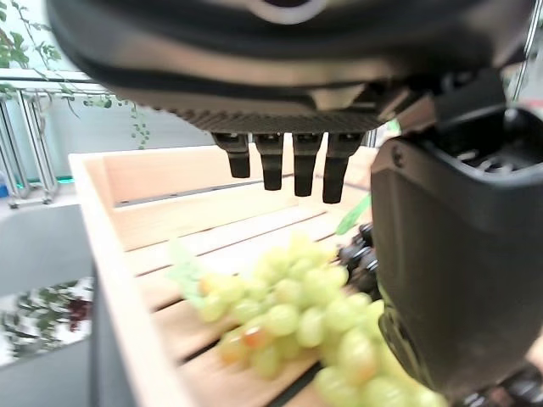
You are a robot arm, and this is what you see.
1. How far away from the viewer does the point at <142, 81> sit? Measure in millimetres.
Approx. 51 mm.
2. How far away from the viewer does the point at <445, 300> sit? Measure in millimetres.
Approx. 60 mm.
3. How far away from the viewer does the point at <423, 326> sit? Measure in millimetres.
Approx. 68 mm.
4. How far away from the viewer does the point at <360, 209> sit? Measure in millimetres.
Approx. 329 mm.
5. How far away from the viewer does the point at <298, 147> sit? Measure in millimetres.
Approx. 127 mm.
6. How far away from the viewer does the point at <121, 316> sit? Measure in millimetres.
Approx. 99 mm.
